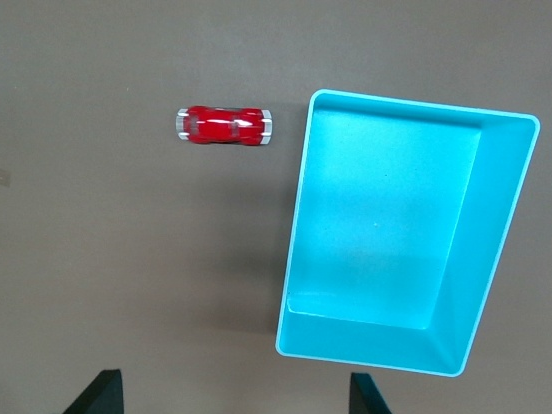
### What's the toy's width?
around 1.6 in

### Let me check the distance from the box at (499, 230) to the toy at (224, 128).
around 13.4 in

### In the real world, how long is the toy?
around 4.6 in

